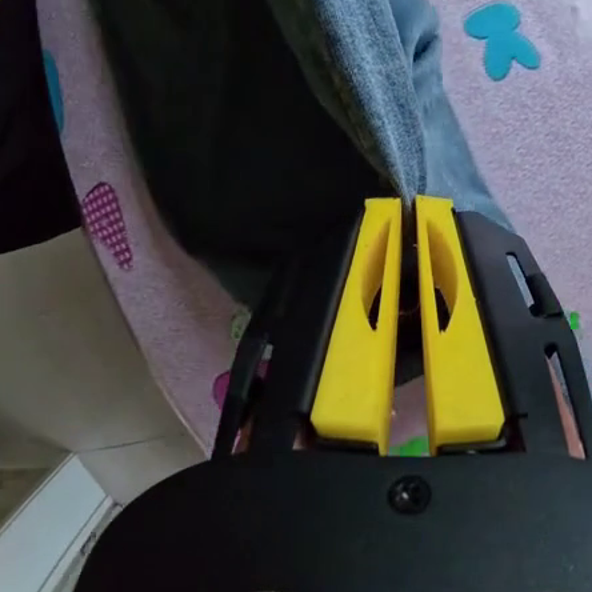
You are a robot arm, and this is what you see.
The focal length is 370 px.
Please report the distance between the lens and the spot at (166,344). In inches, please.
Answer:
20.5 in
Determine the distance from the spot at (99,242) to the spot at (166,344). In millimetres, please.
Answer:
162 mm
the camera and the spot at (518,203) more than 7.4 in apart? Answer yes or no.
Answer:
yes
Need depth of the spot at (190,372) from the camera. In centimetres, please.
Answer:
52.8 cm
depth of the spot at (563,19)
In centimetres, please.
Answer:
28.8 cm
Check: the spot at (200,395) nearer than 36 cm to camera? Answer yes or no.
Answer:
no
